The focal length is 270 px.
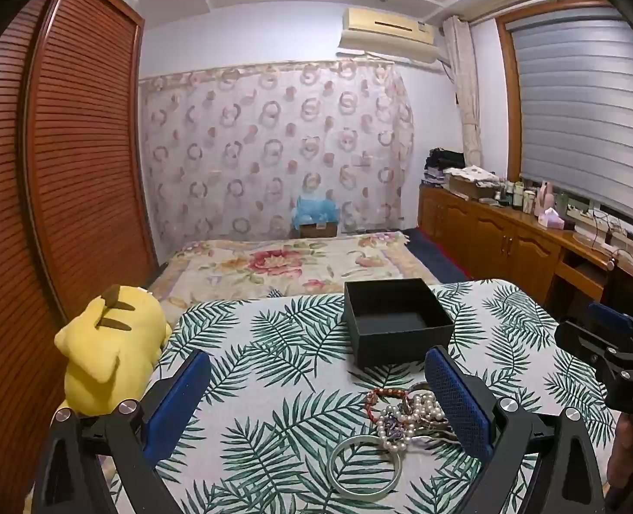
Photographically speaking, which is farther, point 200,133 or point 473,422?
point 200,133

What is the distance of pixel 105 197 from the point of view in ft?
2.628

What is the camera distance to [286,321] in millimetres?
408

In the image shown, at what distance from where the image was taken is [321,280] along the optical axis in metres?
1.121

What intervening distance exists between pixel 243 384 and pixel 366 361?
15.6 cm

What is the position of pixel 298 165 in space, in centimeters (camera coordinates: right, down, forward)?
(-14.4, -75.8, 210.1)

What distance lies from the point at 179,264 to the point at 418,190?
2073 mm

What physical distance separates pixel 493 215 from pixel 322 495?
1.753m

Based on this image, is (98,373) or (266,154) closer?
(98,373)

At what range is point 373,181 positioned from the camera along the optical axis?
2200 millimetres

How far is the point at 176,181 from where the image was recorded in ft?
6.390

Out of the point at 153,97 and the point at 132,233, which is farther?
the point at 153,97

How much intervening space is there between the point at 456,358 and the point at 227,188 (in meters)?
2.097

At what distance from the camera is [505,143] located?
1570mm

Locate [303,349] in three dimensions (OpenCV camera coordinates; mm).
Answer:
(-18, 127, 349)

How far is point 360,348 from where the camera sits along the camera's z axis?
0.973 feet

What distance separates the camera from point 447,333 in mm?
296

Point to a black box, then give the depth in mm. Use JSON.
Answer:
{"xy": [398, 335], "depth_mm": 292}
